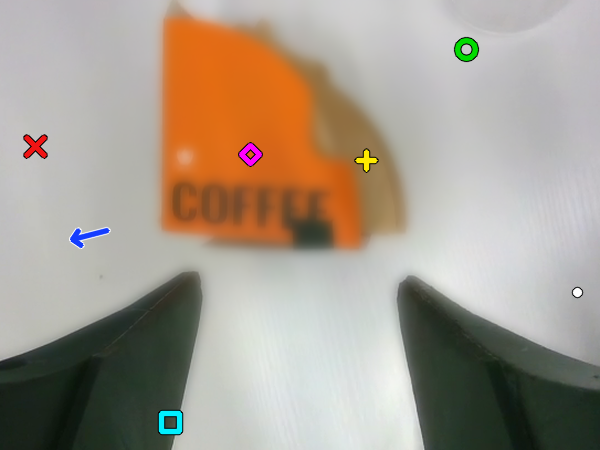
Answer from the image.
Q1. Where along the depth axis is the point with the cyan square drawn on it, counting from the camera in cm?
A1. 11.7

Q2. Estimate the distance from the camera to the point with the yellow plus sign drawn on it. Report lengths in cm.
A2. 27.3

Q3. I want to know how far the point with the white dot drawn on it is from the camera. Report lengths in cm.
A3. 27.4

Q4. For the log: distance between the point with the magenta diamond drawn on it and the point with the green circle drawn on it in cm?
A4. 15.5

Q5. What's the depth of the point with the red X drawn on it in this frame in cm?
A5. 34.2

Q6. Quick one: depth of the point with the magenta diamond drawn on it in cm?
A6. 24.9

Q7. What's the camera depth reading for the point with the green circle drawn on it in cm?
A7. 27.6

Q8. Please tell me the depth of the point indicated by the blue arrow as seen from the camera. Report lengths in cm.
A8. 34.2

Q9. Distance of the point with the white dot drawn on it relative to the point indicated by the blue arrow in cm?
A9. 36.7

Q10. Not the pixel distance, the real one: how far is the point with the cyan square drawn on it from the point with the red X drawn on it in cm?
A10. 31.0

